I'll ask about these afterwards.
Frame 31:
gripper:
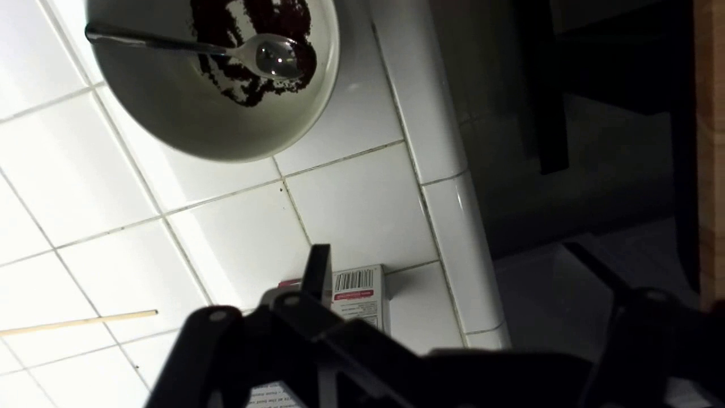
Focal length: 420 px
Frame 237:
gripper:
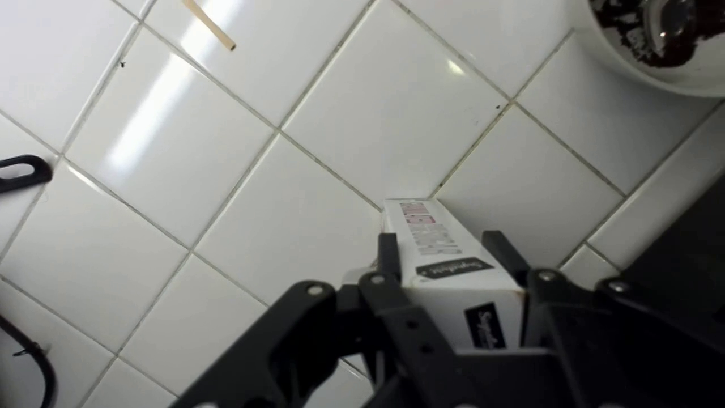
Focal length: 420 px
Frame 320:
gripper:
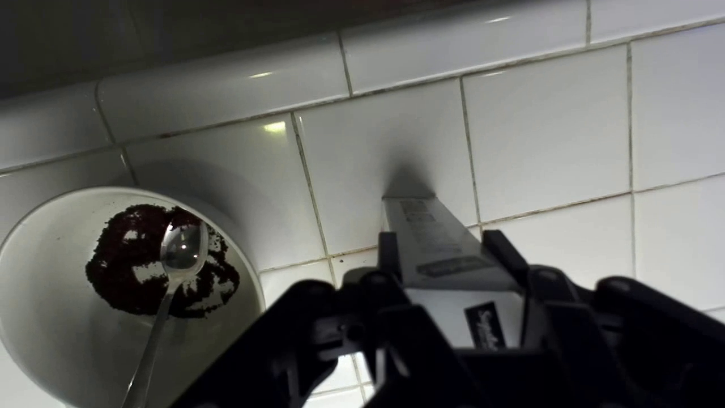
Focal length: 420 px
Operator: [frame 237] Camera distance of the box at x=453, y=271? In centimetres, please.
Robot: 14.2
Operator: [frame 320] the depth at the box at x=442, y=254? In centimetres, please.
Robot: 15.7
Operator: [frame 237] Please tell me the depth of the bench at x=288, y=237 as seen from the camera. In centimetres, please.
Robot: 29.8
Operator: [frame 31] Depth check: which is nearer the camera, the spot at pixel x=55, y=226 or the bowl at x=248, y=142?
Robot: bowl at x=248, y=142
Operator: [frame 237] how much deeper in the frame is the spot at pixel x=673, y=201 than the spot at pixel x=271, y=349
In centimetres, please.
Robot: 18.6
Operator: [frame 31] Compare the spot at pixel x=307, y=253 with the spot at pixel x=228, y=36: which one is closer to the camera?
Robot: spot at pixel x=228, y=36
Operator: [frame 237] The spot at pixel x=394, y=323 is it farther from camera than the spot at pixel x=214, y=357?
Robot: No
